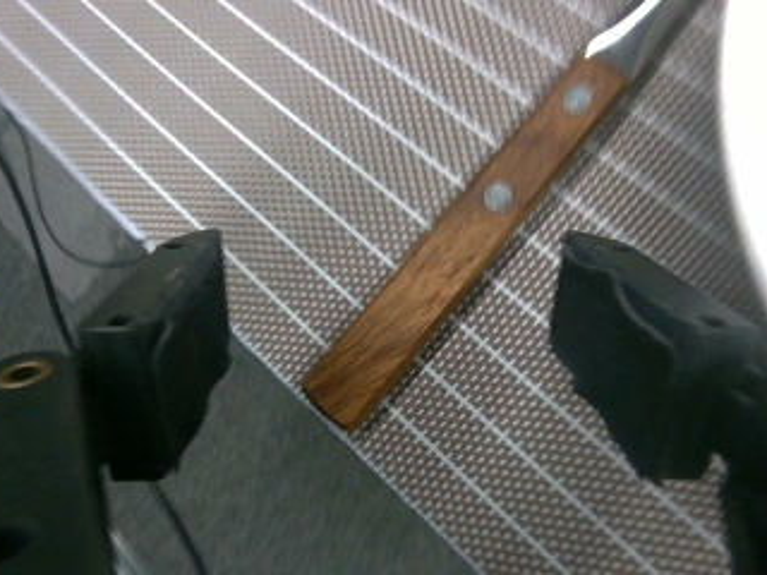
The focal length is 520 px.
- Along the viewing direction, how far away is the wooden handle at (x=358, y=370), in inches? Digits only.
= 4.6
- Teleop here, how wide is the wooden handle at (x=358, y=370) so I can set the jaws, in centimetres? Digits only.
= 1.4
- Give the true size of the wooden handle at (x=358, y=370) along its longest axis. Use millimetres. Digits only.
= 100
